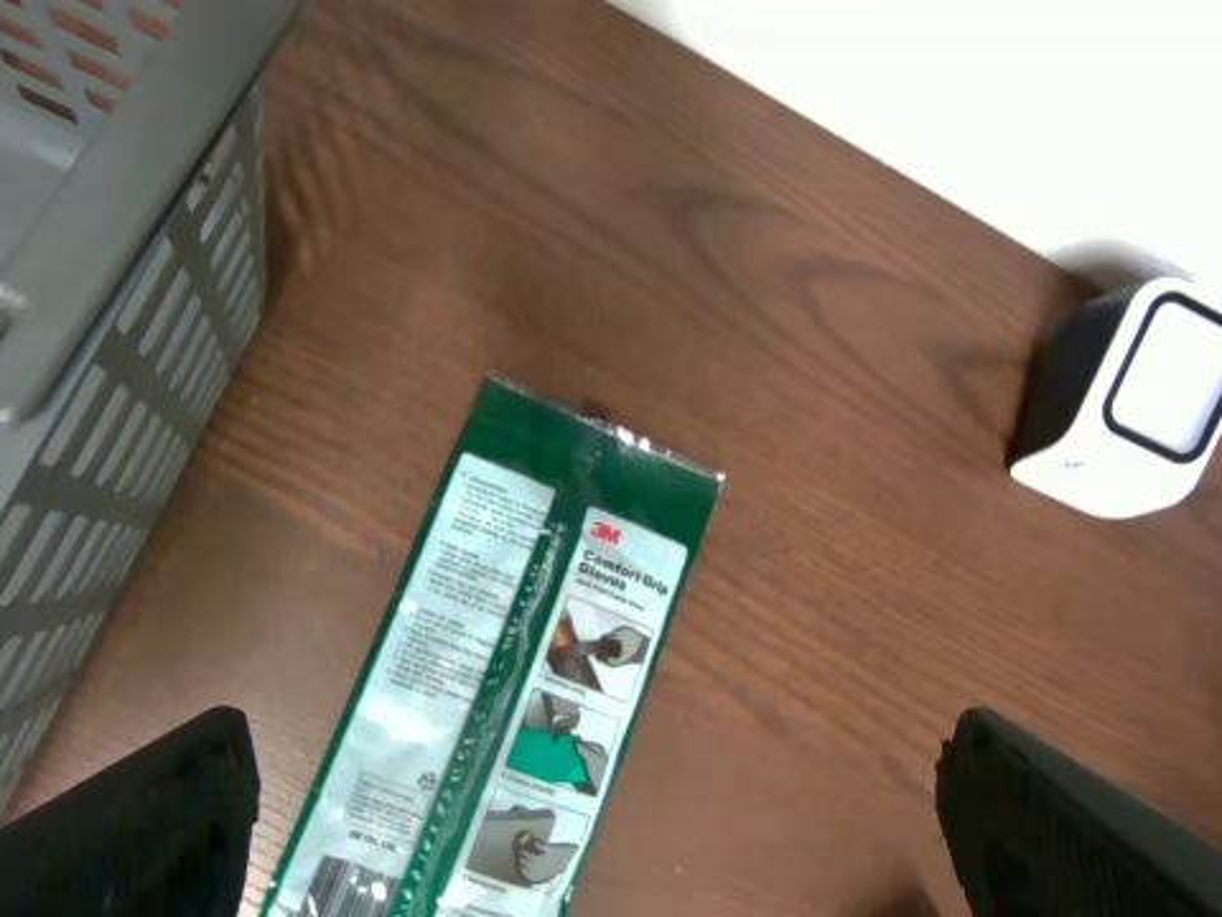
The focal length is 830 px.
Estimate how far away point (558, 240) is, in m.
0.462
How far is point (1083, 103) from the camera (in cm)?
42.9
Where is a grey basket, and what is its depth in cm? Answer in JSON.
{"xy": [21, 266], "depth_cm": 13.7}
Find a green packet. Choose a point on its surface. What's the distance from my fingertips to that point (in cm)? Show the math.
Where the fingertips would meet: pixel (588, 753), depth: about 9.5 cm
Green packet: pixel (479, 742), depth: about 39.5 cm
Ahead = object depth - fingertip depth = 39.5 - 9.5 = 30.0 cm
Right of the fingertips: about -5.5 cm
Down from the fingertips: about 10.1 cm
Straight-line distance = sqrt(ahead^2 + right^2 + down^2) = sqrt(30.0^2 + (-5.5)^2 + 10.1^2) = 32.1 cm
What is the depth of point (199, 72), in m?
0.153
